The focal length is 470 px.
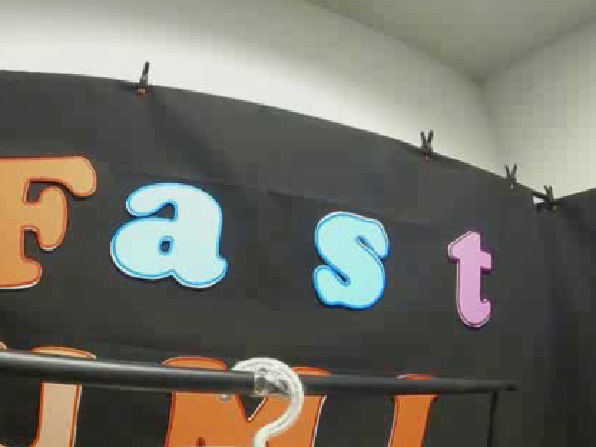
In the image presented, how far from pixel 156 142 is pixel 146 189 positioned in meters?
0.160

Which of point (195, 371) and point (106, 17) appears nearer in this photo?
point (195, 371)

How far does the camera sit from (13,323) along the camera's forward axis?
69.3 cm

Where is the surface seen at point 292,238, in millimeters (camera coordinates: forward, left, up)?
(1010, 11, -37)

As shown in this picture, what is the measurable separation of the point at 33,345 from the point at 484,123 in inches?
105.00

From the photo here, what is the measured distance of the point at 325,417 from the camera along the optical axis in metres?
0.880

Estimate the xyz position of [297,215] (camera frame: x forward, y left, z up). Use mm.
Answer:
(1045, 1, 21)

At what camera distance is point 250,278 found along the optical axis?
3.028 feet

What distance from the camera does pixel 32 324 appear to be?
2.315ft

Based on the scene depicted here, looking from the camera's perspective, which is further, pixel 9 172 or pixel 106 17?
pixel 106 17

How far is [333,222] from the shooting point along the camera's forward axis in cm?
106.6

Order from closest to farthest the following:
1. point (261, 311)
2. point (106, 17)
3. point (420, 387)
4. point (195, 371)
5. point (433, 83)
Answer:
1. point (195, 371)
2. point (420, 387)
3. point (261, 311)
4. point (106, 17)
5. point (433, 83)

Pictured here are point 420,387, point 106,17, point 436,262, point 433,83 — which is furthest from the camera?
point 433,83

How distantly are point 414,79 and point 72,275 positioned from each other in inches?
87.06

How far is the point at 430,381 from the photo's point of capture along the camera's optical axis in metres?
0.416

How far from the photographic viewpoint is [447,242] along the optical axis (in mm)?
1195

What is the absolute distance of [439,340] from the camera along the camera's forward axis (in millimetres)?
1058

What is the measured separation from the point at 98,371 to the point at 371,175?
41.73 inches

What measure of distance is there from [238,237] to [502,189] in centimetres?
94.7

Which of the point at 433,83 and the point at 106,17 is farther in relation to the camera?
the point at 433,83

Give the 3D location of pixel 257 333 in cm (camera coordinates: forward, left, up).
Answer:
(87.0, 7.6, -24.1)

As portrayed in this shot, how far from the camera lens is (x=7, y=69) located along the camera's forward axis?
1017 mm

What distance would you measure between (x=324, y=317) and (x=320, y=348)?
77 millimetres
